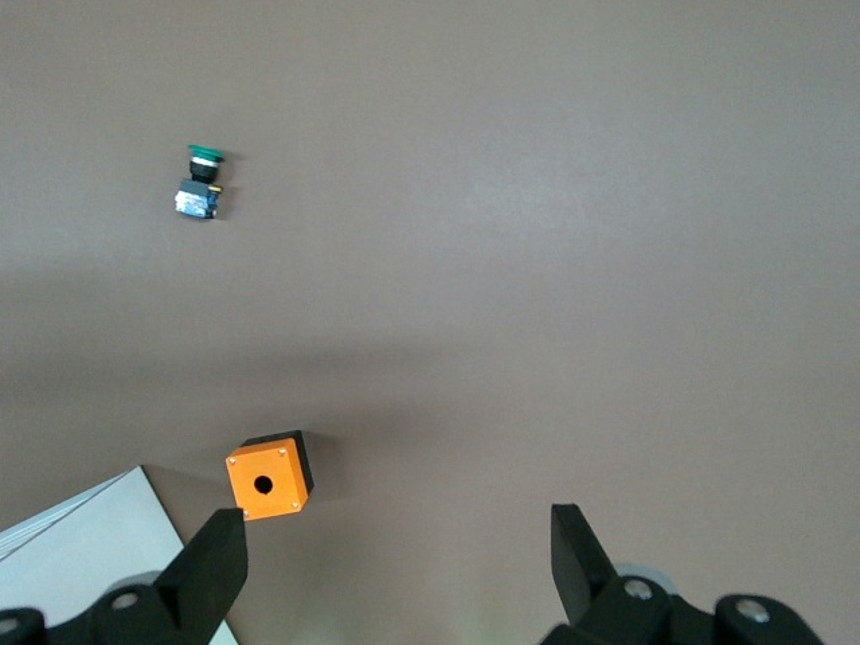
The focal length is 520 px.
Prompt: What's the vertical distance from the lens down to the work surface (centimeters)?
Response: 62.1

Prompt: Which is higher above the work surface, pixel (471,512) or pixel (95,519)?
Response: pixel (95,519)

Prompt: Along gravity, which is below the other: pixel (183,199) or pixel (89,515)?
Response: pixel (183,199)

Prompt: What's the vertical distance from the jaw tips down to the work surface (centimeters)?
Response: 46.6

